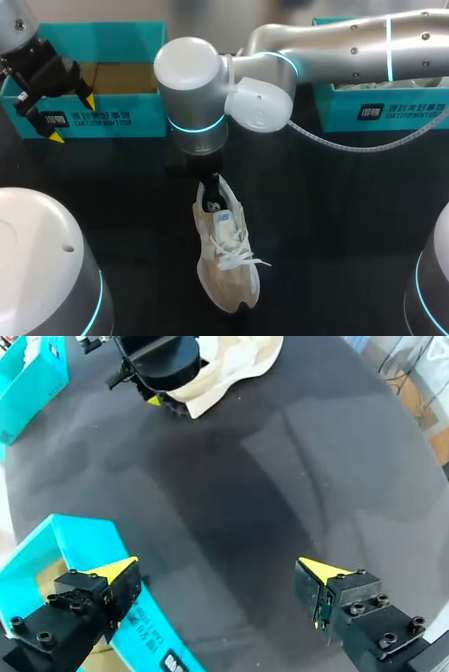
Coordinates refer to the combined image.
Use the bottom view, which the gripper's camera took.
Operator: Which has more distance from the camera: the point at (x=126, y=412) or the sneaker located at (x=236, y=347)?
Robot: the point at (x=126, y=412)
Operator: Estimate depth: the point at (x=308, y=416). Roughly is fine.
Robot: roughly 34 centimetres
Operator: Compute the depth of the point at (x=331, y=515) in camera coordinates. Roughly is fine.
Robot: roughly 32 centimetres
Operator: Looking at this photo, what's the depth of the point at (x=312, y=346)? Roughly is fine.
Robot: roughly 35 centimetres
